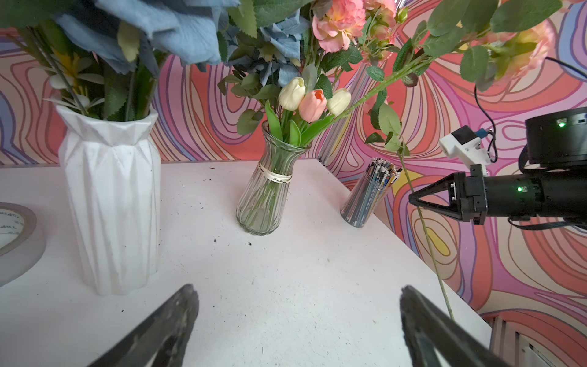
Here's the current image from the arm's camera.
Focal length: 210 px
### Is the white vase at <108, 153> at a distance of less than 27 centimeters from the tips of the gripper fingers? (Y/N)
Y.

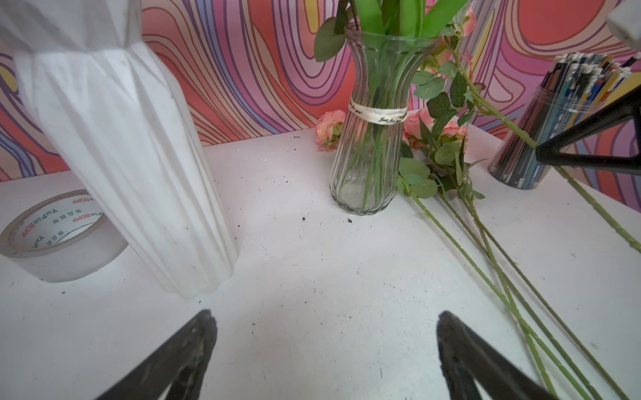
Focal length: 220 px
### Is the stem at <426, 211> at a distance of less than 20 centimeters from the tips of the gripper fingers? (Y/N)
N.

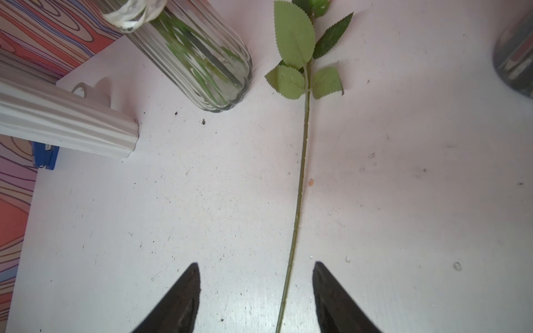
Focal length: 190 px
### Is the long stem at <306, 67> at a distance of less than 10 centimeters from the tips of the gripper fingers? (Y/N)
N.

